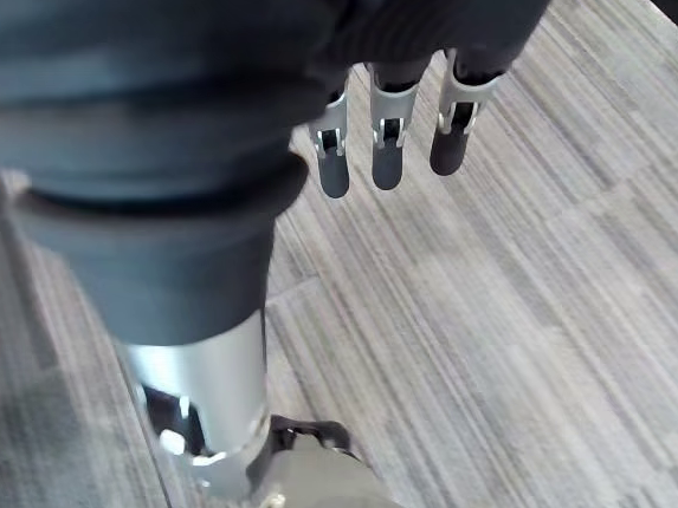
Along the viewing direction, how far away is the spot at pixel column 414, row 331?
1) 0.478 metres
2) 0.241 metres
1) 0.478 metres
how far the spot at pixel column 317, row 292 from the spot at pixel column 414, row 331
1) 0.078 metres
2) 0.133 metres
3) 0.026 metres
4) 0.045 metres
2) 0.133 metres
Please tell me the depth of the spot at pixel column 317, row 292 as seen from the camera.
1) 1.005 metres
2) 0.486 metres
2) 0.486 metres
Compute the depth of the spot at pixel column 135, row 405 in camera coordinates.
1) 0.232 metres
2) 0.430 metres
2) 0.430 metres
